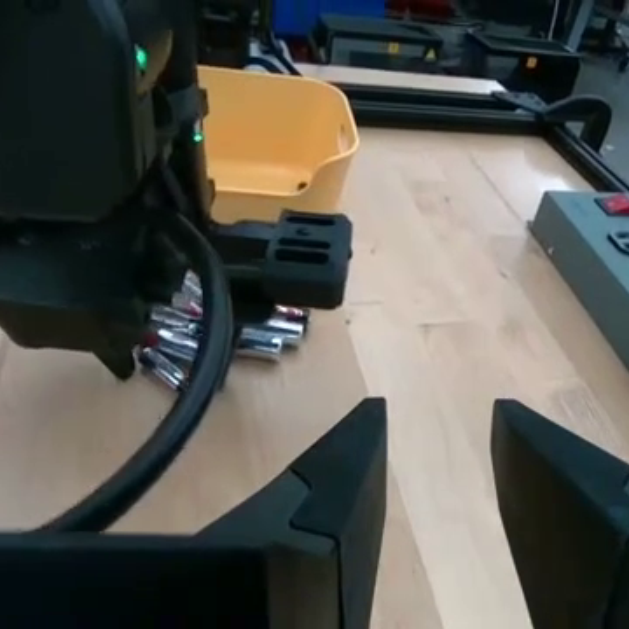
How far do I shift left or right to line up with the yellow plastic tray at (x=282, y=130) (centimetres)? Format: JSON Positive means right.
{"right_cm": -9.9}
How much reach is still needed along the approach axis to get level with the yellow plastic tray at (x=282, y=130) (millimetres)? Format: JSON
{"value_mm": 399}
